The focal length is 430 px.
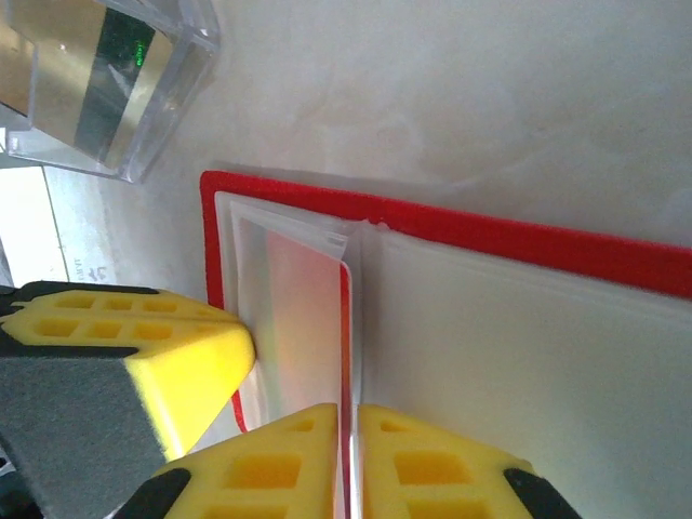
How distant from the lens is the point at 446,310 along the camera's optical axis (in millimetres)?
80

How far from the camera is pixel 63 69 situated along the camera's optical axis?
0.141 meters

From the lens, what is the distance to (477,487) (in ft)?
0.194

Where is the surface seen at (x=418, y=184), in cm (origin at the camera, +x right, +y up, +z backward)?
(1.4, 1.6, -8.4)

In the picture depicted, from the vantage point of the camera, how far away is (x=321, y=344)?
114 mm

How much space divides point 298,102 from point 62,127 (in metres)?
0.119

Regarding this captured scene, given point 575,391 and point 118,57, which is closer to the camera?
point 575,391

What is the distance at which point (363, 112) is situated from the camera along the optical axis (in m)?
0.090

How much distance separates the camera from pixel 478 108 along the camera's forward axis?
0.072 metres

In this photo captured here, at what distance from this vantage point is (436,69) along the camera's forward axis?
76 mm

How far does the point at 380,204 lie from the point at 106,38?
0.103 metres

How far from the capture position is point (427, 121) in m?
0.080

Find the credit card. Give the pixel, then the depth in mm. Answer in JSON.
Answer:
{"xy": [297, 308], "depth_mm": 118}

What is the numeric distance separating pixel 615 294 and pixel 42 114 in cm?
19.6

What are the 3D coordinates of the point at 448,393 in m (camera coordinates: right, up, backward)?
(0.020, -0.026, -0.084)

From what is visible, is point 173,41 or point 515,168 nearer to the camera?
point 515,168

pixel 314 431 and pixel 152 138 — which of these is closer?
pixel 314 431

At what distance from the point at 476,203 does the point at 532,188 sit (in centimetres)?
1.0
